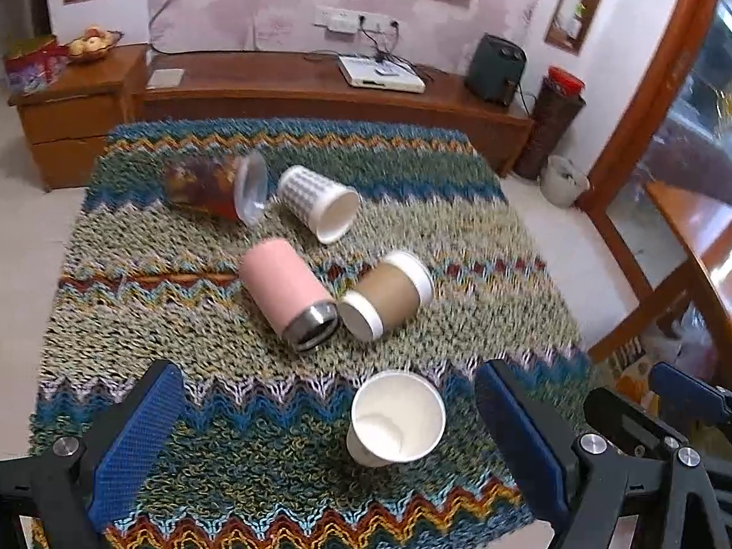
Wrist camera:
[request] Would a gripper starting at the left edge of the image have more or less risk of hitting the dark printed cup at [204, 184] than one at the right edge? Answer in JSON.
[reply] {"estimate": "more"}
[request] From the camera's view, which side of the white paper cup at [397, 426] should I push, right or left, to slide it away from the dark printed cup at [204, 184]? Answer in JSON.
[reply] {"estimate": "left"}
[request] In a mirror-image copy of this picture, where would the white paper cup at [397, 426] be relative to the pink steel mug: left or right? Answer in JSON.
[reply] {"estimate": "left"}
